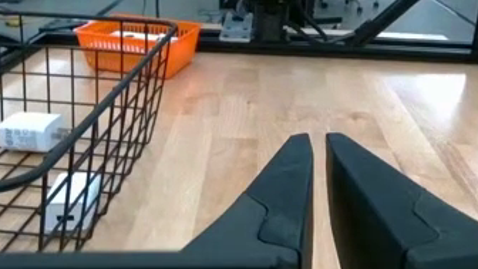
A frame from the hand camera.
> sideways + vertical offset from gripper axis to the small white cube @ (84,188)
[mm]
left: 139 millimetres, down: 130 millimetres
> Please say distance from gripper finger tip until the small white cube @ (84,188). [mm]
approx. 256 millimetres
